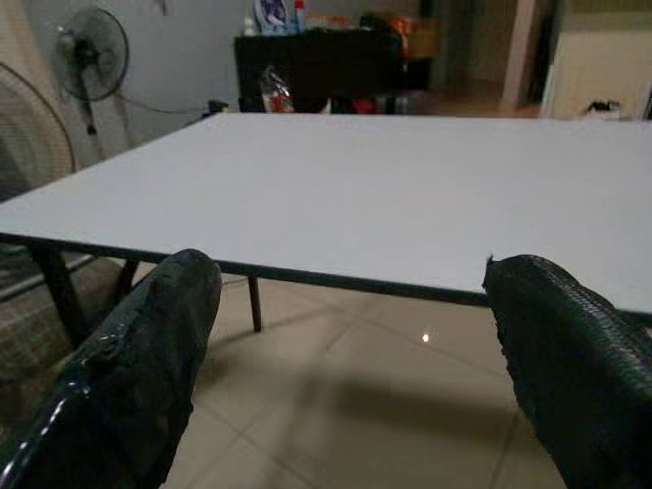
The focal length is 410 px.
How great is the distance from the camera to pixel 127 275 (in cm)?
88.6

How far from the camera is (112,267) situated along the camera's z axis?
35.31 inches

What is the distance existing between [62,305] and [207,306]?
0.596 m

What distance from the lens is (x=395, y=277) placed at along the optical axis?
1.142 ft

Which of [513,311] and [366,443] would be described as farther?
[366,443]

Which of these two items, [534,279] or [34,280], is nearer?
[534,279]

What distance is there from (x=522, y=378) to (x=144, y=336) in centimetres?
7.5

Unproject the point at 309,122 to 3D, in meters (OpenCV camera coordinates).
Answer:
(-0.031, -0.257, 0.891)

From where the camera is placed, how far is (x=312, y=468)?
86.0cm

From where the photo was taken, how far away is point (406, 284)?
34.1cm

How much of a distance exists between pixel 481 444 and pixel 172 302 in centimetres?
97.7

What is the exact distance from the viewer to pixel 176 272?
0.276 feet

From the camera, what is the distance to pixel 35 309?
2.546 ft

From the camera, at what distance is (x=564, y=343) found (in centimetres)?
7.2

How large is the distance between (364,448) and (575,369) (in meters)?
0.922

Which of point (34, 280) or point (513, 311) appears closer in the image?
point (513, 311)

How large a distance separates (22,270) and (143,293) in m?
0.976

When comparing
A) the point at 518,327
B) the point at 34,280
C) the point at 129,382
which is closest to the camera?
the point at 129,382

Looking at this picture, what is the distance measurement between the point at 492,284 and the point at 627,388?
0.132 ft

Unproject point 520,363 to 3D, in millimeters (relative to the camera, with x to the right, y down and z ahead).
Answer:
(41, 25, 87)

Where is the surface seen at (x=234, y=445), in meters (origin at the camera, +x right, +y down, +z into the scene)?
(-0.197, 0.449, 0.922)

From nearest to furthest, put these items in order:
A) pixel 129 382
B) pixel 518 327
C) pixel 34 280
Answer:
pixel 129 382 < pixel 518 327 < pixel 34 280

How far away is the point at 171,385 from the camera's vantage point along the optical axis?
73 mm
